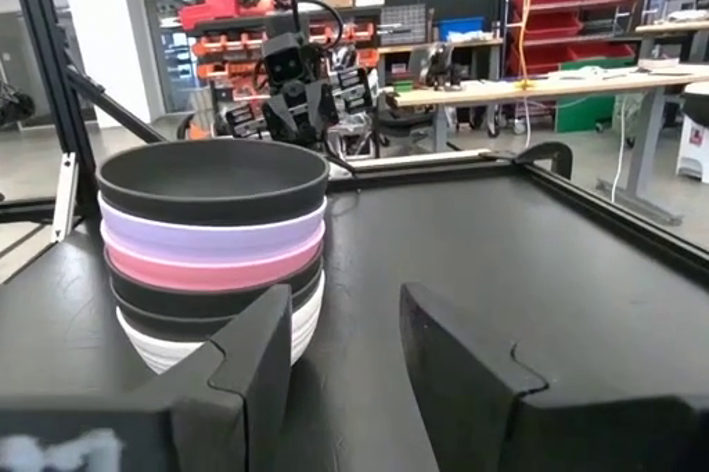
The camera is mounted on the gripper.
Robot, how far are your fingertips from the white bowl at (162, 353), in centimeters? 19.4 cm
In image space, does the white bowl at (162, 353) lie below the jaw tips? Yes
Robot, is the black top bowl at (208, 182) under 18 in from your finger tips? Yes
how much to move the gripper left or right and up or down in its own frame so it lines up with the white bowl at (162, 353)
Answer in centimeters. Left: 9.4 cm and down: 11.1 cm
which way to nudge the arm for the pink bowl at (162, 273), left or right Left
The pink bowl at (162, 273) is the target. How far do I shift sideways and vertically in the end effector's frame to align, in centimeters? Left: 8.7 cm and down: 5.5 cm
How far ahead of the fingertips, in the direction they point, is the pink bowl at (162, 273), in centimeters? 12.6 cm
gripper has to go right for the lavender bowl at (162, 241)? No
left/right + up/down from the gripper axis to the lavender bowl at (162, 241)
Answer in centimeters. Left: 8.4 cm and down: 3.6 cm
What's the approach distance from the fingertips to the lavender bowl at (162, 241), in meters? 0.125 m
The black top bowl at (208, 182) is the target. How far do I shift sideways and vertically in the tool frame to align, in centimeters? Left: 8.3 cm and down: 3.4 cm
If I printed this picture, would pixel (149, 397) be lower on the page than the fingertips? Yes
